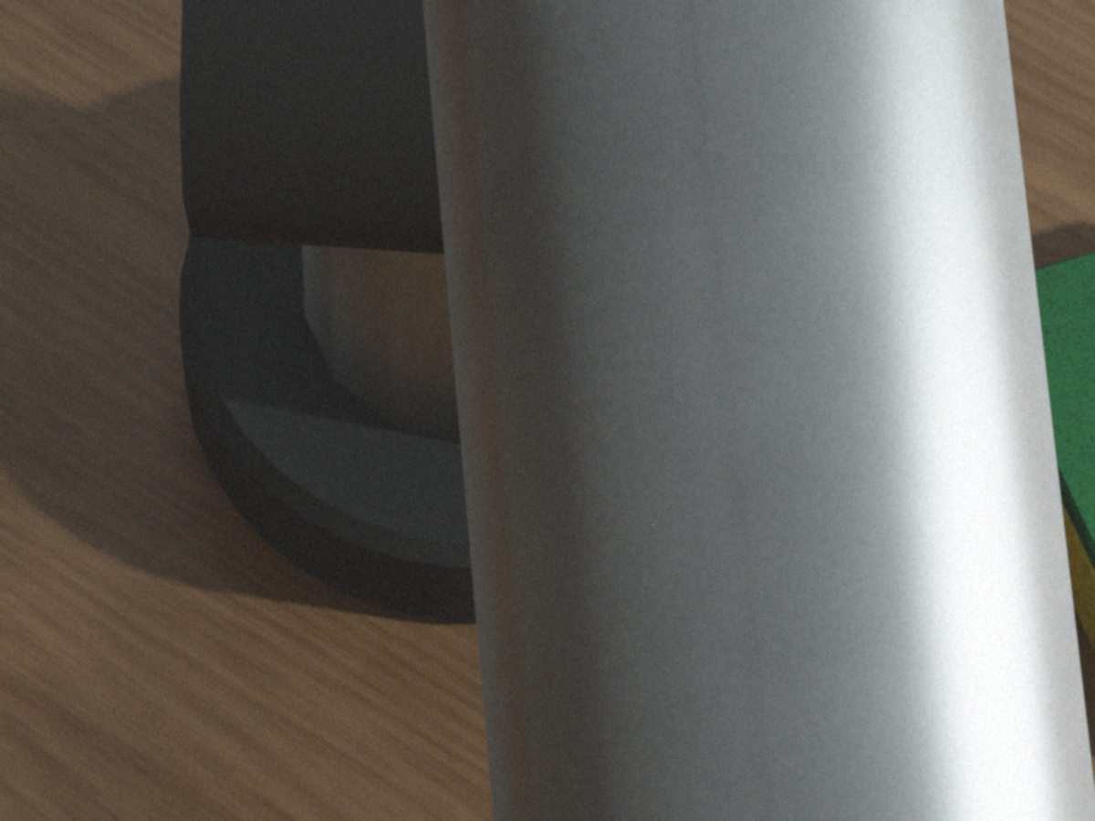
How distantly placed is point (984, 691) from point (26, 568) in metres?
0.41

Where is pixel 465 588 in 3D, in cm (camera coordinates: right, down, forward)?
(-1.8, 3.9, 80.9)

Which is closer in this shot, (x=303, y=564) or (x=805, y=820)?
(x=805, y=820)

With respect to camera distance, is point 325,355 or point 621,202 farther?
point 325,355

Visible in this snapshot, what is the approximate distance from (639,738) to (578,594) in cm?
2.1

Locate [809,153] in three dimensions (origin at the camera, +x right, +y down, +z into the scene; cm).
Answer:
(3.3, -3.3, 46.4)

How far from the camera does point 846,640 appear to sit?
45.3cm

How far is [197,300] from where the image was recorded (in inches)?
32.51

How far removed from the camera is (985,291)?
1.551ft

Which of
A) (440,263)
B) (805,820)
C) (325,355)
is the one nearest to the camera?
(805,820)

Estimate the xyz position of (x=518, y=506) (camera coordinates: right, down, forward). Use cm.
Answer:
(-0.4, 1.2, 47.3)

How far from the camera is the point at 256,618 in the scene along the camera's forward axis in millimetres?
827

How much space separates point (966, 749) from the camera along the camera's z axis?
455 millimetres

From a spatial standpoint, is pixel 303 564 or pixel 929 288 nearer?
pixel 929 288

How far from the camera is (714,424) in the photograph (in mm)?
457

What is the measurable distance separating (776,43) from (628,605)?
0.243 ft

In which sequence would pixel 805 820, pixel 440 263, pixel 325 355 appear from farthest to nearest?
pixel 325 355
pixel 440 263
pixel 805 820

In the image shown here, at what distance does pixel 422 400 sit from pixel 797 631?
1.155 feet

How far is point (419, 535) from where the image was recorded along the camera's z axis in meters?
0.80

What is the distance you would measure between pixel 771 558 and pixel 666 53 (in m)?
0.07

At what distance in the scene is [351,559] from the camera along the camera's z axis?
0.81 m

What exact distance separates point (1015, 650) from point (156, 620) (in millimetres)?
392

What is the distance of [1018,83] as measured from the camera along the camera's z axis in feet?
2.97
